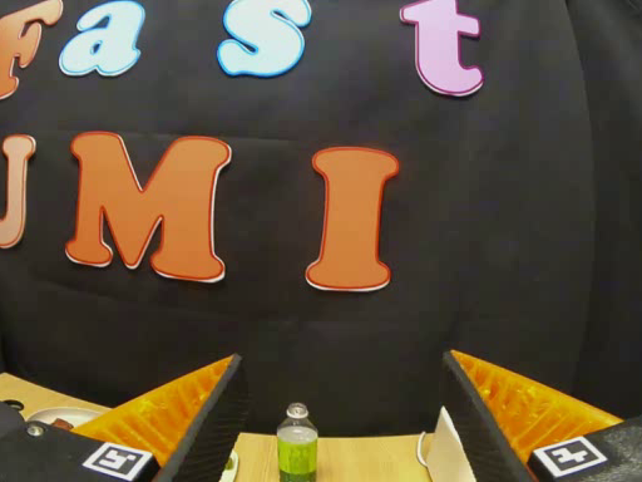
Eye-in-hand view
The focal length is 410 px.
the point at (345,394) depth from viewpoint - 76 cm
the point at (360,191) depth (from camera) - 73 cm
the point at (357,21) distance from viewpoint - 70 cm
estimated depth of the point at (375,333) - 75 cm
